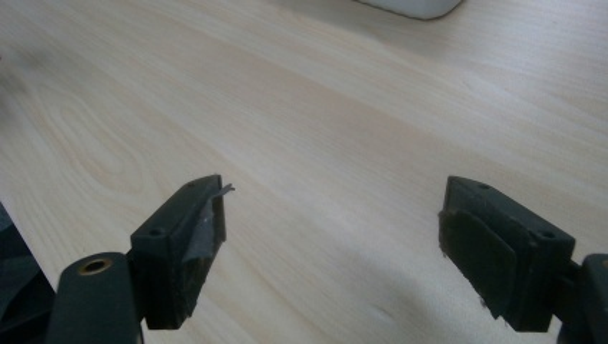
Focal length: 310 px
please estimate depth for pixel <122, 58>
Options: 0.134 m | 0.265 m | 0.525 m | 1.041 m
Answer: 0.265 m
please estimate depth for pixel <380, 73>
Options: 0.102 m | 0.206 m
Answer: 0.206 m
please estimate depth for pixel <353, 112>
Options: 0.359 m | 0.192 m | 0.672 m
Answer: 0.192 m
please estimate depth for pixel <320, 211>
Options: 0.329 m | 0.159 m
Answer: 0.159 m
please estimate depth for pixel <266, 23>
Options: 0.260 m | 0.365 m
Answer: 0.260 m
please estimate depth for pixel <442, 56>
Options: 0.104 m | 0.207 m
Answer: 0.207 m
